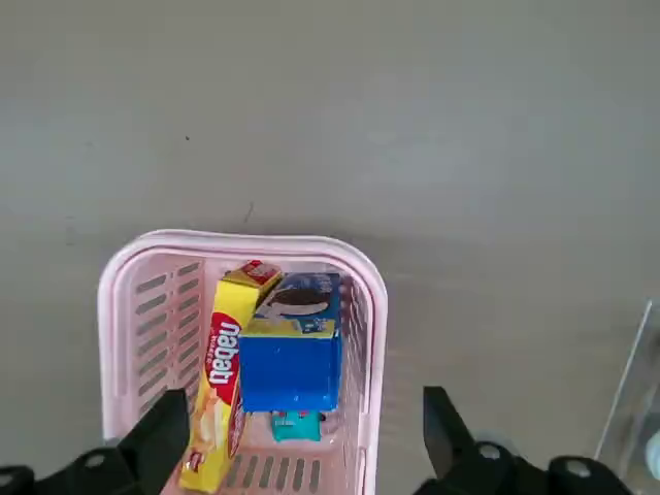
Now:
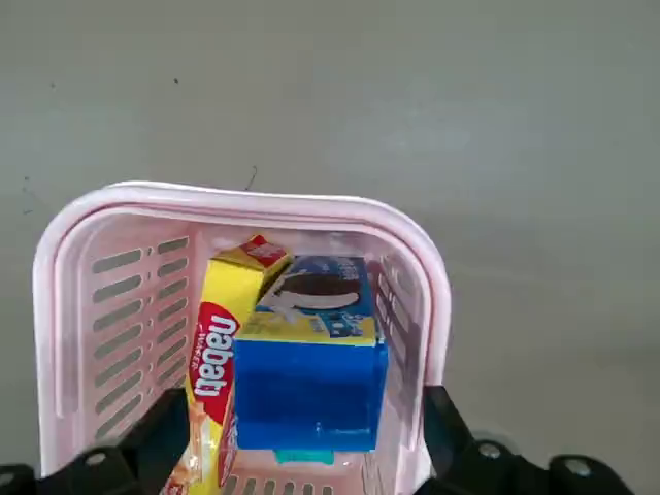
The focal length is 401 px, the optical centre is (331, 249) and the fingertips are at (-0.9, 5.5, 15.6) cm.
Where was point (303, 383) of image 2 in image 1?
[285, 364]
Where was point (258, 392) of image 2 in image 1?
[257, 372]
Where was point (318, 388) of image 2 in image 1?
[295, 367]
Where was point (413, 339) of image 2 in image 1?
[364, 334]
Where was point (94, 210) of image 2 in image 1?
[138, 252]
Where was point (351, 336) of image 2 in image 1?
[316, 332]
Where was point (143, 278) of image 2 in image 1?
[168, 295]
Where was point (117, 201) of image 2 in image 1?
[153, 245]
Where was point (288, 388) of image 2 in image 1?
[275, 368]
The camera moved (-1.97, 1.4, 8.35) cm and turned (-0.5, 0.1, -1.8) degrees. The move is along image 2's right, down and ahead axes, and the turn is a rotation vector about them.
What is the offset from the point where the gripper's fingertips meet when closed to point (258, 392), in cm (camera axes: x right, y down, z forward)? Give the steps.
Same point in image 1: (257, 372)
Lens distortion: small
Corrected for the turn = (257, 372) rotated by (0.5, -0.1, 1.8) degrees = (253, 366)
Parallax in y = 366 - 392 = -26 px
Pixels from centre = 366 - 249 = 117 px
Depth = (focal length · move down - pixels from centre · move ahead) / parallax = (401 · 1.4 - 117 · 8.35) / (-26) = (561.4 - 976.95) / (-26) = -415.55 / (-26) = 16.0 cm
Right of the camera = (x - centre x) · depth / focal length = (258 - 331) · 16.0 / 401 = -2.9 cm
Down from the camera = (y - centre y) · depth / focal length = (392 - 249) · 16.0 / 401 = 5.7 cm
From the fingertips = (right, down, depth) - fingertips = (-2.9, 5.7, 16.0) - (-0.9, 5.5, 15.6) = (-2.0, 0.2, 0.4) cm
Would closing now pinch that exact spot? maybe
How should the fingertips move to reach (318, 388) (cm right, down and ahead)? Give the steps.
Same point in image 1: (295, 367)
Lens distortion: small
Corrected for the turn = (295, 367) rotated by (0.5, -0.1, 1.8) degrees = (291, 362)
Parallax in x = 291 - 318 = -27 px
Pixels from centre = 291 - 331 = -40 px
Depth = (focal length · move right - pixels from centre · move ahead) / parallax = (401 · (-1.97) - (-40) · 8.35) / (-27) = (-789.97 - (-334)) / (-27) = -455.97 / (-27) = 16.9 cm
Right of the camera = (x - centre x) · depth / focal length = (318 - 331) · 16.9 / 401 = -0.5 cm
Down from the camera = (y - centre y) · depth / focal length = (388 - 249) · 16.9 / 401 = 5.9 cm
From the fingertips = (right, down, depth) - fingertips = (-0.5, 5.9, 16.9) - (-0.9, 5.5, 15.6) = (0.4, 0.4, 1.3) cm
Would closing now pinch that exact spot? maybe
